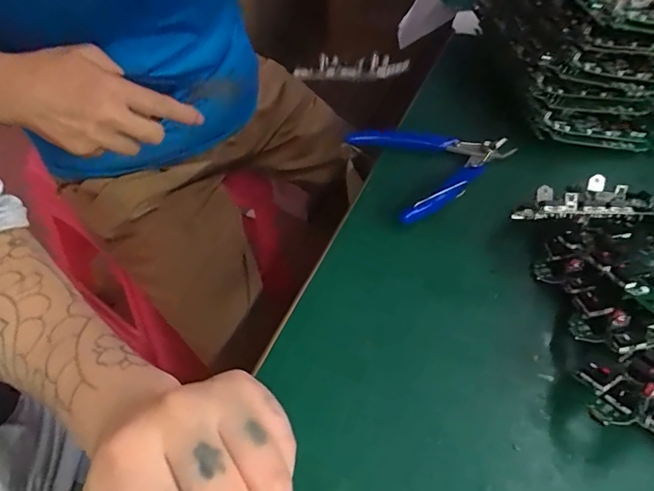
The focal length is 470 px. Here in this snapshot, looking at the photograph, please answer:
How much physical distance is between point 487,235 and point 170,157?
39.9 cm

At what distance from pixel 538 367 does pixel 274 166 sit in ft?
1.858

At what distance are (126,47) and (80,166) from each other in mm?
200

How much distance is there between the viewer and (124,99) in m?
0.399

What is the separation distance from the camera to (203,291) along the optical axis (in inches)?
24.10

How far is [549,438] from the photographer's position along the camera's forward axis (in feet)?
0.756

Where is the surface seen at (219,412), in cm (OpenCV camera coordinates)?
(-4.3, 6.6, 18.5)

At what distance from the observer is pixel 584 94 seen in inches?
14.33

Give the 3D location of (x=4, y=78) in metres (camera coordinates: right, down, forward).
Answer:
(-0.260, -0.134, 0.375)

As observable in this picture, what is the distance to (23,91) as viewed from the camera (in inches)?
14.90

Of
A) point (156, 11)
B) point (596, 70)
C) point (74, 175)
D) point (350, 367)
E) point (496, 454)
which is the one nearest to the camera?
point (496, 454)

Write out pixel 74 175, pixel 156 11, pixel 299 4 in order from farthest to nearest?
pixel 299 4
pixel 74 175
pixel 156 11

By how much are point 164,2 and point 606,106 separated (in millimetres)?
391

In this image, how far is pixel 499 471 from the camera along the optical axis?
21.8 centimetres

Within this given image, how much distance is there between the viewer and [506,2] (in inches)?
17.41

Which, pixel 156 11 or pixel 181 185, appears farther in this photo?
pixel 181 185

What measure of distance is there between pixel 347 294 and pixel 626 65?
0.289 metres

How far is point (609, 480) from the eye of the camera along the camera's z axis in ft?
0.720

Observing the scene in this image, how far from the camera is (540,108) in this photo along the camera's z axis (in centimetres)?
37.4

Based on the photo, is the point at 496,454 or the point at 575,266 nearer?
the point at 496,454

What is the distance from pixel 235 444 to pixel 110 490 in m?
0.044

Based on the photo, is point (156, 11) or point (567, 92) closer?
point (567, 92)

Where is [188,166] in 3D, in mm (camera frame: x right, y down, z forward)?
(-171, -98, 577)
